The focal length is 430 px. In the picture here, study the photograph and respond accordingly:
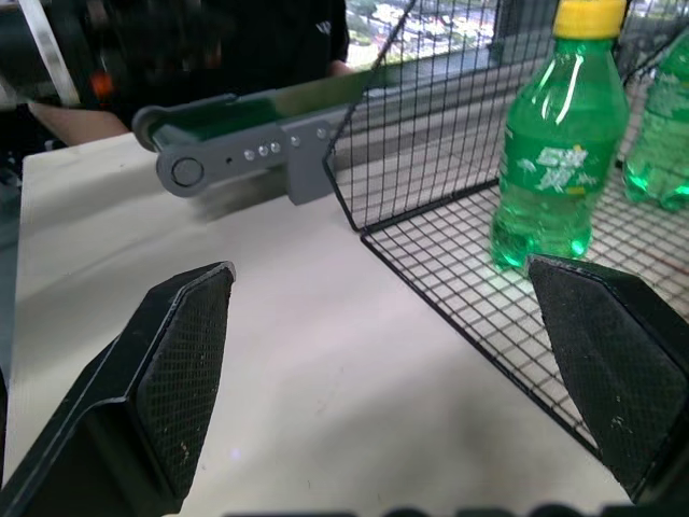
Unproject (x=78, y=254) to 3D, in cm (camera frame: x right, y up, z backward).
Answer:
(-20.7, 0.2, -33.6)

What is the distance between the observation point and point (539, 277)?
0.326 feet

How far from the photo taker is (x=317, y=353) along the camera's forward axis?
0.779 feet

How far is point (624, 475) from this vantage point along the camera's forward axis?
6.9 centimetres

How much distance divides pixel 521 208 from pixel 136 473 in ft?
0.791

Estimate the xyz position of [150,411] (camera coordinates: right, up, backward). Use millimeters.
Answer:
(-27, -22, -61)

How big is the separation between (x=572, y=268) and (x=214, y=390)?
77 mm

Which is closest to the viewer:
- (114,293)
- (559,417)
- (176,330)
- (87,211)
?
(176,330)

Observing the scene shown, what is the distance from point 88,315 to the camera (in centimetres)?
27.7

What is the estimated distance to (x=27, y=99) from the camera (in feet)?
0.775

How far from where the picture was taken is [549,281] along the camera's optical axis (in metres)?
0.094

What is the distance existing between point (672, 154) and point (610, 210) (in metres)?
0.055

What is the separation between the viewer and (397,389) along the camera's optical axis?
21.6 centimetres

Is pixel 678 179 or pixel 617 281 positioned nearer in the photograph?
pixel 617 281

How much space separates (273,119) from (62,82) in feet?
0.498

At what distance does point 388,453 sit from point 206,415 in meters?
0.131

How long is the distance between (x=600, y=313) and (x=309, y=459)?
0.496 ft

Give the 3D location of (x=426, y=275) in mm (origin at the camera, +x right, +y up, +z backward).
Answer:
(59, -12, -287)

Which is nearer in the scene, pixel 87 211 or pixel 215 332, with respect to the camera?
pixel 215 332

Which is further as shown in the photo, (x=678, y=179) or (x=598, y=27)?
(x=678, y=179)

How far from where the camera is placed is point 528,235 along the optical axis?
10.21 inches

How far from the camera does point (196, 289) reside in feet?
0.263

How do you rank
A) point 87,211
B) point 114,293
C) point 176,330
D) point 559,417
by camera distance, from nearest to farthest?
point 176,330, point 559,417, point 114,293, point 87,211
